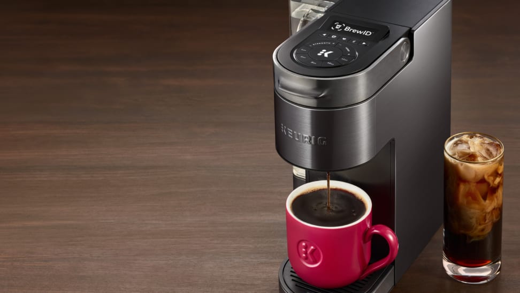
Quick one: the round control dial at pixel column 325, row 54 or point column 144, row 220, which is farther out from the camera?

Point column 144, row 220

What's the range from the camera to the pink mug at pixel column 334, row 243?

1.29 m

Based on this photo, what's the distance between the tall drinking glass at pixel column 473, row 207 and the black coffee in mug at pixel column 325, row 215?

0.16 m

Estimate the distance from the camera to point column 184, row 188.

1.57 m

Please tell me the depth of the tall drinking glass at pixel column 473, row 207 as seen from the camera.

1.34 m

depth from camera for the control panel at pixel column 338, row 43

1.25 m

